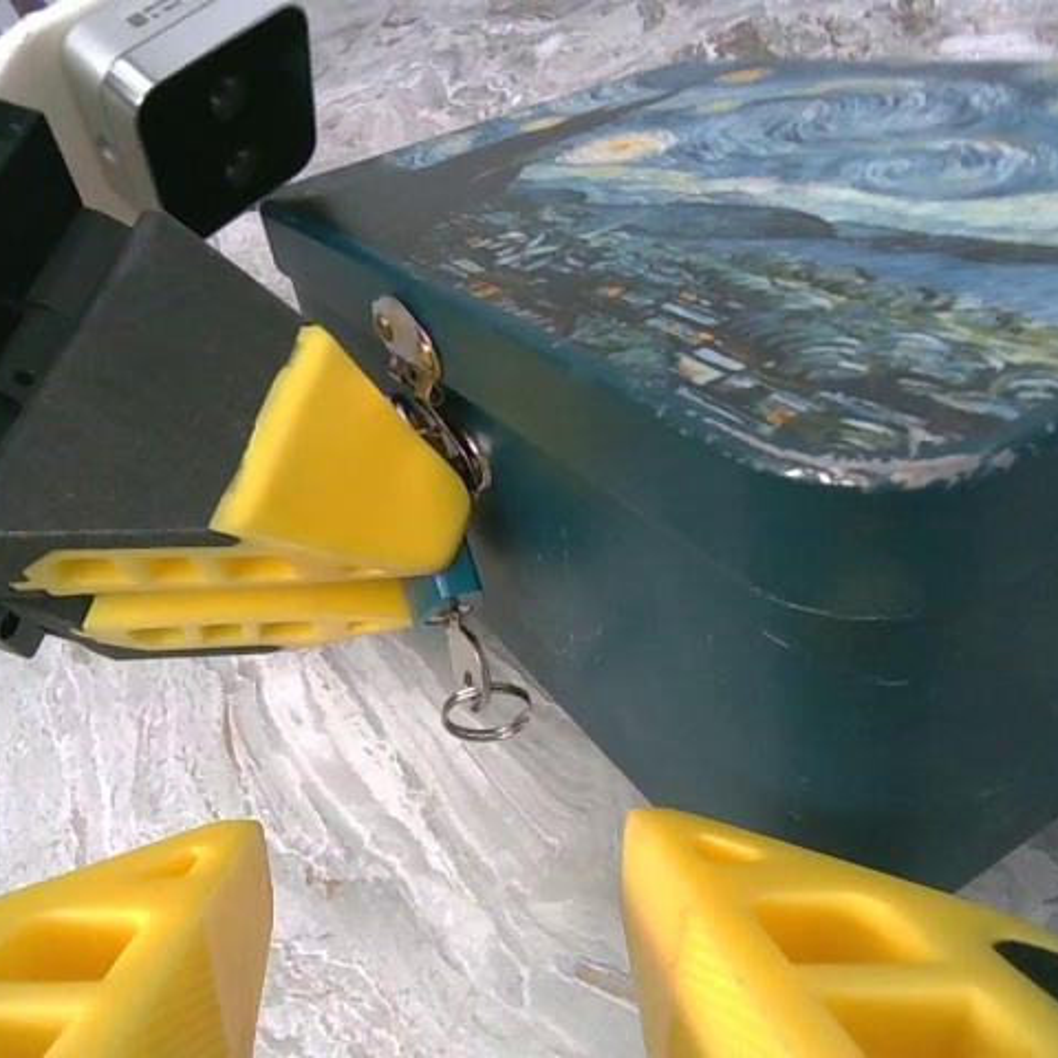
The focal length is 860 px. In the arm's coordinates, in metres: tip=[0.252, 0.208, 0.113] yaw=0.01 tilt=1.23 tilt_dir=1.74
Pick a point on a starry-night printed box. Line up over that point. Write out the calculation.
Starry-night printed box: at (785, 508)
Spot straight below the gripper: (677, 1047)
Error right in the image: about 0.044 m
Error up in the image: about 0.017 m
Image right, in the arm's axes = (cos(yaw), sin(yaw)) = (cos(0.01), sin(0.01)) = (1.000, 0.010)
Image up, in the arm's axes = (-sin(yaw), cos(yaw)) = (-0.010, 1.000)
Move = error right * image right + error up * image up = 0.044 * (1.000, 0.010) + 0.017 * (-0.010, 1.000) = (0.044, 0.017) m
Goal = tip + move = (0.252, 0.208) + (0.044, 0.017) = (0.296, 0.225) m
Length of the move = sqrt(0.044^2 + 0.017^2) = 0.047 m
Lined up already (within 0.02 m)? 0.047 >= 0.02, so no
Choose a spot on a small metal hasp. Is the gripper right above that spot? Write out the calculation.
Small metal hasp: at (400, 342)
Spot straight below the gripper: (677, 1047)
Error right in the image: about 0.000 m
Error up in the image: about 0.081 m
Image right, in the arm's axes = (cos(yaw), sin(yaw)) = (cos(0.01), sin(0.01)) = (1.000, 0.010)
Image up, in the arm's axes = (-sin(yaw), cos(yaw)) = (-0.010, 1.000)
Move = error right * image right + error up * image up = 0.000 * (1.000, 0.010) + 0.081 * (-0.010, 1.000) = (-0.001, 0.081) m
Goal = tip + move = (0.252, 0.208) + (-0.001, 0.081) = (0.251, 0.289) m
Length of the move = sqrt((-0.001)^2 + 0.081^2) = 0.081 m
Lined up (within 0.02 m)? 0.081 >= 0.02, so no
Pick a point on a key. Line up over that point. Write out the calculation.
Key: at (466, 644)
Spot straight below the gripper: (677, 1047)
Error right in the image: about -0.008 m
Error up in the image: about 0.047 m
Image right, in the arm's axes = (cos(yaw), sin(yaw)) = (cos(0.01), sin(0.01)) = (1.000, 0.010)
Image up, in the arm's axes = (-sin(yaw), cos(yaw)) = (-0.010, 1.000)
Move = error right * image right + error up * image up = -0.008 * (1.000, 0.010) + 0.047 * (-0.010, 1.000) = (-0.008, 0.047) m
Goal = tip + move = (0.252, 0.208) + (-0.008, 0.047) = (0.244, 0.255) m
Length of the move = sqrt((-0.008)^2 + 0.047^2) = 0.048 m
Lined up already (within 0.02 m)? 0.048 >= 0.02, so no
